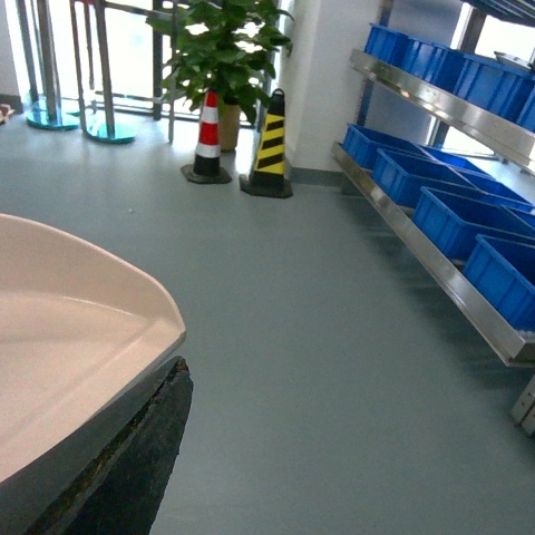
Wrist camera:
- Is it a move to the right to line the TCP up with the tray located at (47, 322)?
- nope
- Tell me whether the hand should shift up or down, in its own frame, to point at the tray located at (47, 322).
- down
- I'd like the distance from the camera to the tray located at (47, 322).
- about 265 mm
